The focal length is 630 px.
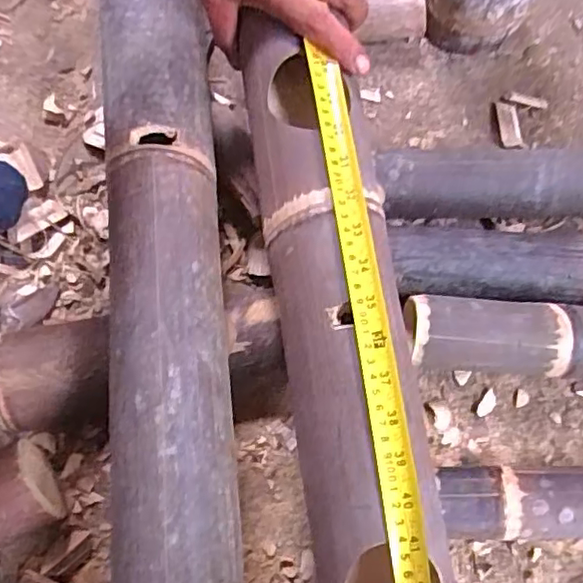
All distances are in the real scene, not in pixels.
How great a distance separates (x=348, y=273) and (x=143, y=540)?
0.695ft

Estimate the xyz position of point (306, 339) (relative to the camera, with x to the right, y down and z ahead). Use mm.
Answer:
(9, 34, 416)

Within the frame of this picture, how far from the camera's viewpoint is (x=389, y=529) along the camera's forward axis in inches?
14.33

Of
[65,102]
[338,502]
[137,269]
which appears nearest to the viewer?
[338,502]

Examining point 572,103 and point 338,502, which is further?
point 572,103

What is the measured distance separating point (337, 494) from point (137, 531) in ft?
0.410

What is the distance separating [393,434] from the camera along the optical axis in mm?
382

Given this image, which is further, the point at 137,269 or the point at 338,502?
the point at 137,269

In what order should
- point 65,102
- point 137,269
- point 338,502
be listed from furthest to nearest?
point 65,102
point 137,269
point 338,502

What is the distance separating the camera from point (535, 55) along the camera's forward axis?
65.9cm

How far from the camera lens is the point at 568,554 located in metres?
0.488

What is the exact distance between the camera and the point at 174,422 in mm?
385

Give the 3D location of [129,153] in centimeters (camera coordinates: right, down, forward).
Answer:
(-12.0, -9.8, 46.5)

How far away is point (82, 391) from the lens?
458 mm

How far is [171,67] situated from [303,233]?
17.7 centimetres

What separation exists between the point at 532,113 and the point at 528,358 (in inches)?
10.19

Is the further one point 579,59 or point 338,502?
point 579,59

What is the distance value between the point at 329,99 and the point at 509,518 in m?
0.327

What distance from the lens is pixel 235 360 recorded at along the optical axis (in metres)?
0.485

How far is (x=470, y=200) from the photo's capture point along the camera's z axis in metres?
0.543

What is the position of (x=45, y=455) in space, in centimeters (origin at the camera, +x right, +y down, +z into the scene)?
(-19.8, 13.3, 48.0)

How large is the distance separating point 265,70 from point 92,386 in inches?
10.40

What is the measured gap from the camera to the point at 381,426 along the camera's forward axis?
1.259 ft
